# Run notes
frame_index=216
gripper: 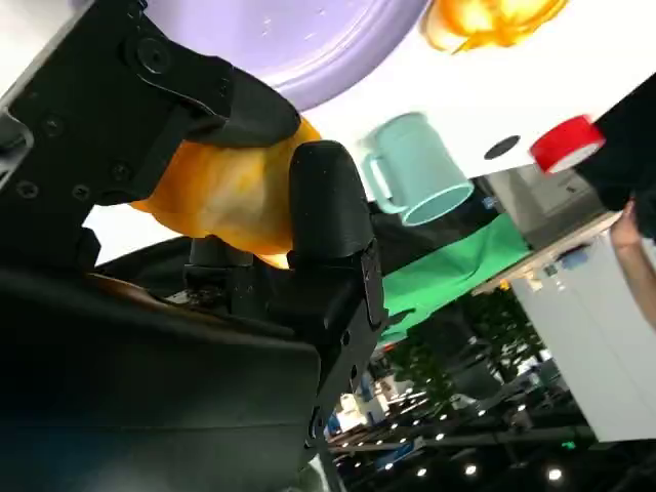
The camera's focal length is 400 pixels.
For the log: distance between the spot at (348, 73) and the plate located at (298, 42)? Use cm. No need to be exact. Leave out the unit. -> 4
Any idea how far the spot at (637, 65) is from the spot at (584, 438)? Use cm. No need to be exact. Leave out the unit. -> 334
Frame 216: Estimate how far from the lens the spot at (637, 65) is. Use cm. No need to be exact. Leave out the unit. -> 51
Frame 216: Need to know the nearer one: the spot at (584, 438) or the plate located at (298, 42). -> plate located at (298, 42)
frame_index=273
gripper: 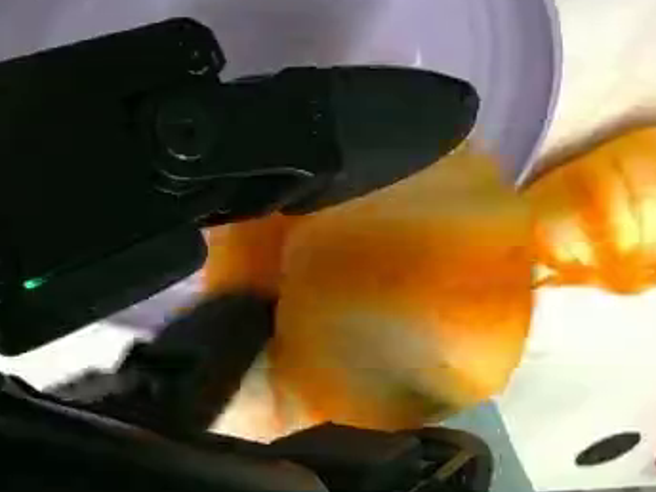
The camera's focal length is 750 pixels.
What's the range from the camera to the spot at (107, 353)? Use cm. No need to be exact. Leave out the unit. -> 34
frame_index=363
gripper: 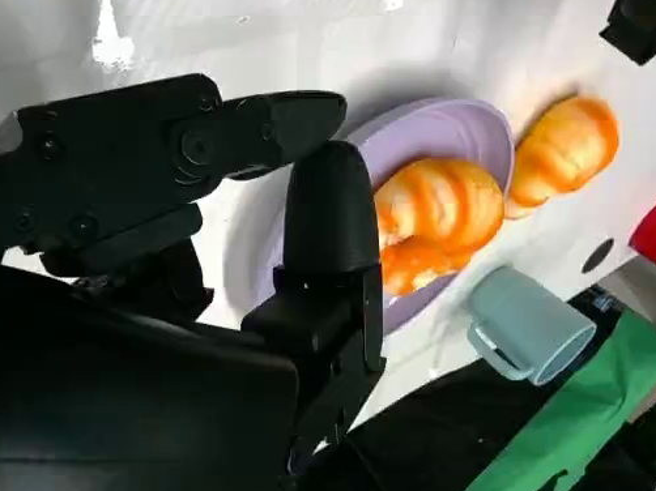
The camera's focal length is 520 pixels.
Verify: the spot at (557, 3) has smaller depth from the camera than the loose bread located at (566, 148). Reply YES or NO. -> YES
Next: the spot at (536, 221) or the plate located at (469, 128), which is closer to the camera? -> plate located at (469, 128)
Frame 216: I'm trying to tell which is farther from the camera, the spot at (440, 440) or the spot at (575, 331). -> spot at (440, 440)
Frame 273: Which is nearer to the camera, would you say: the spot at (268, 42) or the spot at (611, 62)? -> spot at (268, 42)
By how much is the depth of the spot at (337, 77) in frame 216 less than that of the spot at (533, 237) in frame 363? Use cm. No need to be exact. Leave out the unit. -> 23
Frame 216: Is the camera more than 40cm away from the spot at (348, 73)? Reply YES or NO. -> NO
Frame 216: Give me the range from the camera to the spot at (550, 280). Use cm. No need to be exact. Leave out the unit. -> 247
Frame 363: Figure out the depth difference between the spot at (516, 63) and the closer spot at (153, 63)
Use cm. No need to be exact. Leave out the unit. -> 13
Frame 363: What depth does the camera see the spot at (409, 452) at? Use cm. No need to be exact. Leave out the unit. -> 84
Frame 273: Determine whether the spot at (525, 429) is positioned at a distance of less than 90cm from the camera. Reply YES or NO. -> YES
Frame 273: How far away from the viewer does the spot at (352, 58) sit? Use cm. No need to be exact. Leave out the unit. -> 25
